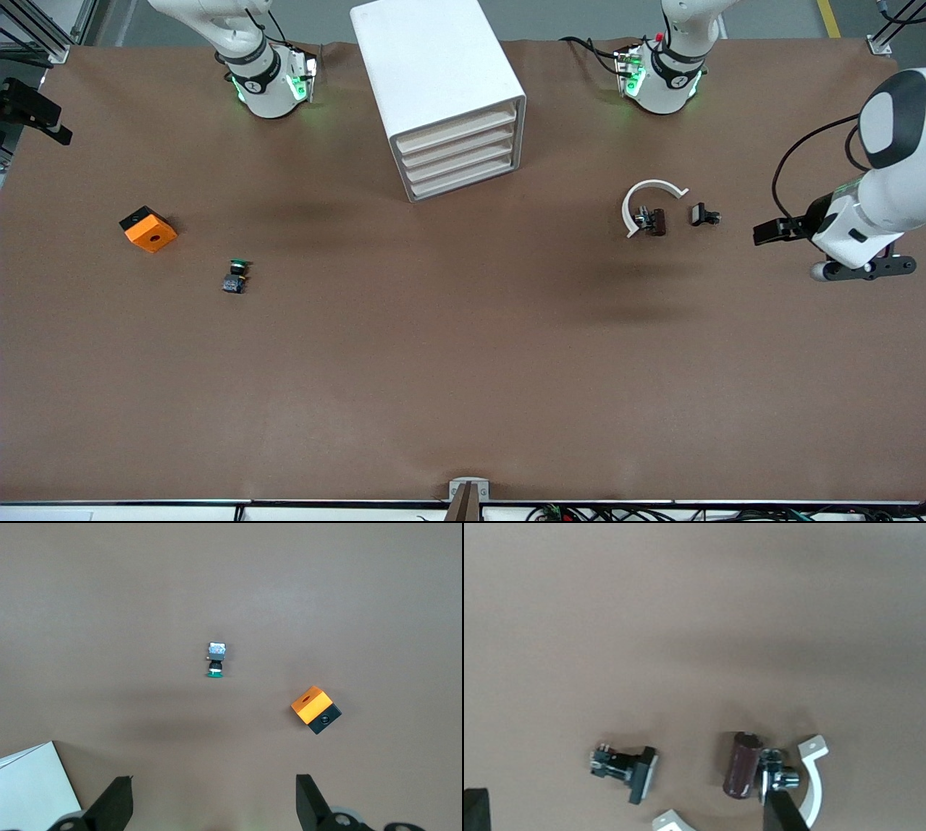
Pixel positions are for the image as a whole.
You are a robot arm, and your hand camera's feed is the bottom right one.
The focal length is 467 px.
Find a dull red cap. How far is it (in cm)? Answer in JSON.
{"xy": [742, 765], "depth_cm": 45.2}
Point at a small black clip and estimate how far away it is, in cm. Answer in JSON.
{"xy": [630, 770], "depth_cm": 46.5}
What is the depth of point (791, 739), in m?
0.47
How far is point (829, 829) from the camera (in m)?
0.50
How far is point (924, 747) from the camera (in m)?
0.46
